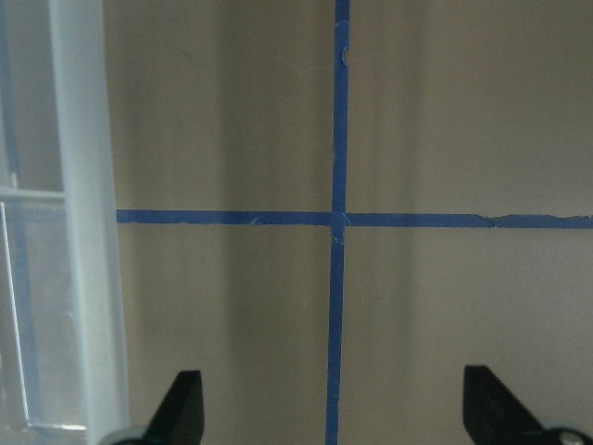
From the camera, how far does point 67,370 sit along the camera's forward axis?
0.34 meters

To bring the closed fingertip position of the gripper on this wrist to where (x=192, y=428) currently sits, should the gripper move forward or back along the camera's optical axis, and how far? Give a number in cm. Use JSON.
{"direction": "back", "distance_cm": 2.9}

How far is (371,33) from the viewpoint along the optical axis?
0.953ft

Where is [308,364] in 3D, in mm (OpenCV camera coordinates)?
(5, 112, 331)

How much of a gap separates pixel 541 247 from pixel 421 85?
0.483 ft

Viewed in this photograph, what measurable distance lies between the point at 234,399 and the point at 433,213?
0.21 metres

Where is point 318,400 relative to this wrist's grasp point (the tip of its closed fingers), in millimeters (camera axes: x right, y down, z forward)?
(2, 82, 176)

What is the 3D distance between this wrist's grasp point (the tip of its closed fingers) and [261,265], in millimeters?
166

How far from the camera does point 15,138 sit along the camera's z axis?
30.6 cm

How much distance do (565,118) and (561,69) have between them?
0.109ft

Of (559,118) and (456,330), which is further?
(456,330)

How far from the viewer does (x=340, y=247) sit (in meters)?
0.32

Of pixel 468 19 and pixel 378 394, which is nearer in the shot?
pixel 468 19

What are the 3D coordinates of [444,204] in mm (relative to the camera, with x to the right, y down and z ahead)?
(102, -11, 308)

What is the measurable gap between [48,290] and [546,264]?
0.37 metres

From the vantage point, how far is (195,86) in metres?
0.30

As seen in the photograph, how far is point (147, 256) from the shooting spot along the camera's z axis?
319 millimetres

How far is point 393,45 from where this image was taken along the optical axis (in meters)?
0.29

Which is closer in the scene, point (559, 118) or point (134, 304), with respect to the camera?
point (559, 118)

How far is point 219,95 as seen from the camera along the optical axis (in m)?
0.30

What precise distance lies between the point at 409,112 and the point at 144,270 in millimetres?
224

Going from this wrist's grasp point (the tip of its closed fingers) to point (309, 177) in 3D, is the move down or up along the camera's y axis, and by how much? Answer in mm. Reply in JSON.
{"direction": "up", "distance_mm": 90}

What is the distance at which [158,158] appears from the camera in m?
0.31

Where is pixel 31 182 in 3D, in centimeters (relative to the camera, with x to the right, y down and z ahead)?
(-19.7, -2.7, 31.1)
